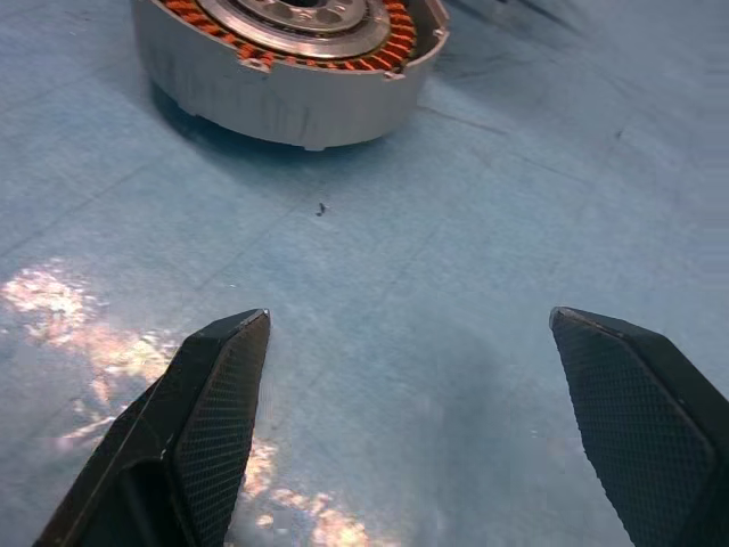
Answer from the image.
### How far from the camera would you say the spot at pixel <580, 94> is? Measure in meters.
Depth: 0.219 meters.

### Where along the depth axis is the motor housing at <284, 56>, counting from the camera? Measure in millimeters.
Estimated at 118 millimeters.

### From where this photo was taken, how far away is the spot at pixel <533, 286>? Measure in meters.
The depth is 0.142 meters.

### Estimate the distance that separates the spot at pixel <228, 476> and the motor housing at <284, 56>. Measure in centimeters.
Around 10.1 centimeters, point to point.

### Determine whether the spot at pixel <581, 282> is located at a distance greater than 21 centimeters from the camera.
no

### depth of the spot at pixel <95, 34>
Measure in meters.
It's 0.142 meters away.

